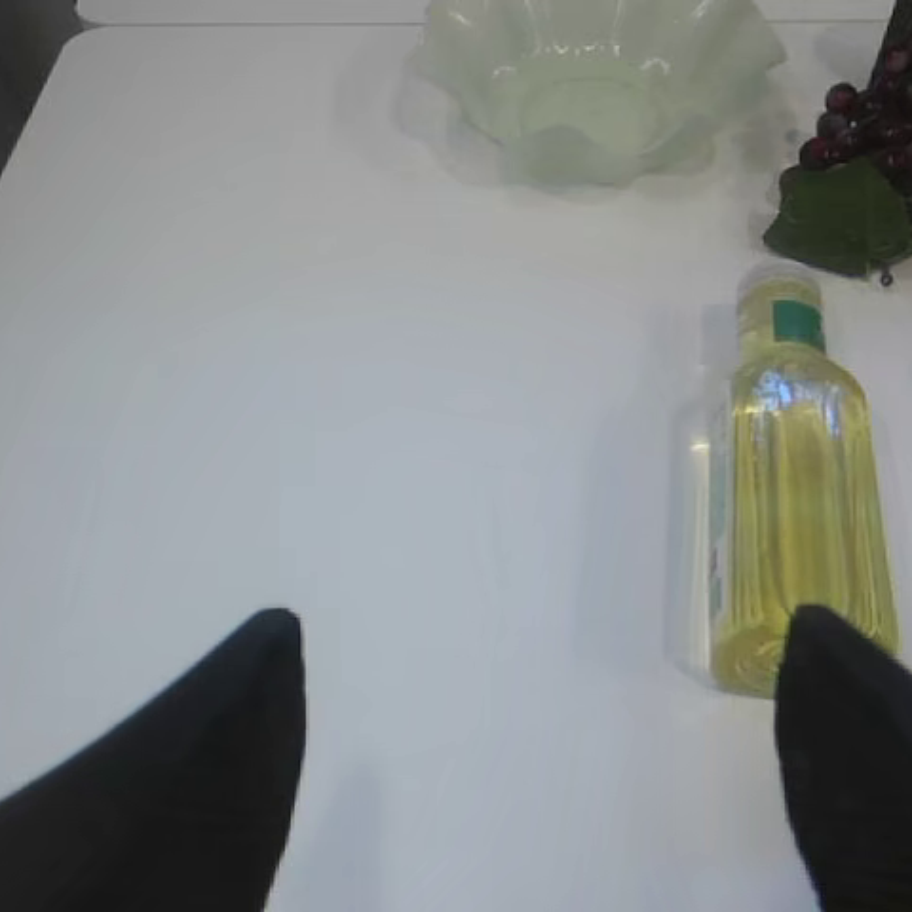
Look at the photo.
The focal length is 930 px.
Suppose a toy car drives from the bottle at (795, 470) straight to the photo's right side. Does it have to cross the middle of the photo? no
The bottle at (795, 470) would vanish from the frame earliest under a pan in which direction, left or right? left
